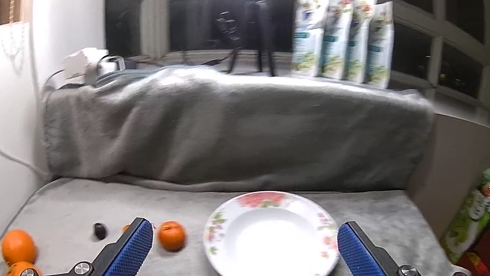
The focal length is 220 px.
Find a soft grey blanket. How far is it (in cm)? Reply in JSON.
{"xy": [202, 129], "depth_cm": 36.2}
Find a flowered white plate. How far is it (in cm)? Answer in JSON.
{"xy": [271, 242], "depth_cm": 31.7}
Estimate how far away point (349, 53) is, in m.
0.462
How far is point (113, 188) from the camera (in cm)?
40.3
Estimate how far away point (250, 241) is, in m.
0.319
